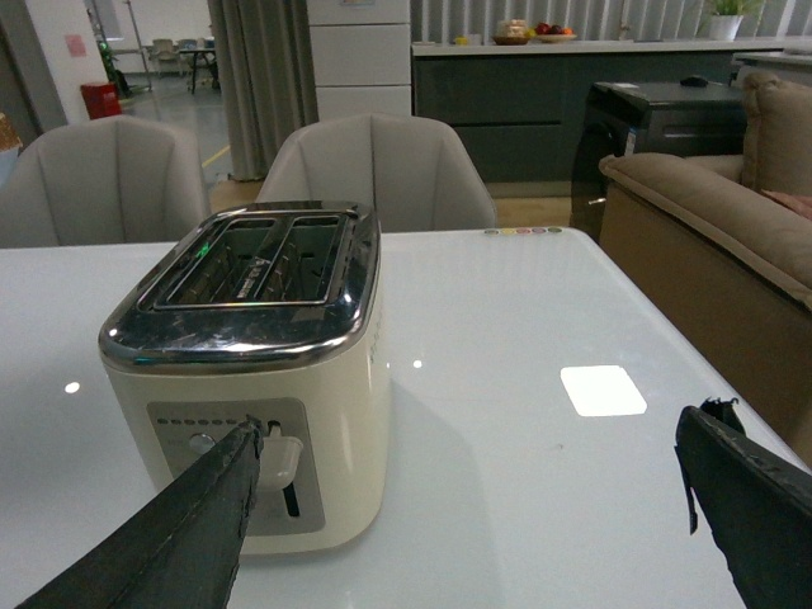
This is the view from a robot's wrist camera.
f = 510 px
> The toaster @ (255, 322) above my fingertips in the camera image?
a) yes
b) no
a
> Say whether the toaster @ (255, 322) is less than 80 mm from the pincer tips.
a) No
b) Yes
a
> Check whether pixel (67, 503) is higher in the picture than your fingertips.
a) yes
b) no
b
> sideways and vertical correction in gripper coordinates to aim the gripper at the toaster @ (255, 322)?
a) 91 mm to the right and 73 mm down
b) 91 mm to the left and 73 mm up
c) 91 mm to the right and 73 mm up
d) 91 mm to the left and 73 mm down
d
